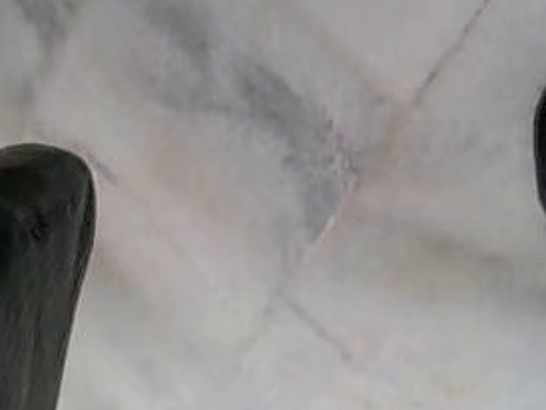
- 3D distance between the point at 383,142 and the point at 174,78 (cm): 17.7
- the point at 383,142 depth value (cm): 61.6
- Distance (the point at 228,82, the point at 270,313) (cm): 19.3
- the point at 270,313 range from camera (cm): 67.8
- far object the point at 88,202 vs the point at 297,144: point at 297,144
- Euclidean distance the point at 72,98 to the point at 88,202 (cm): 60.4
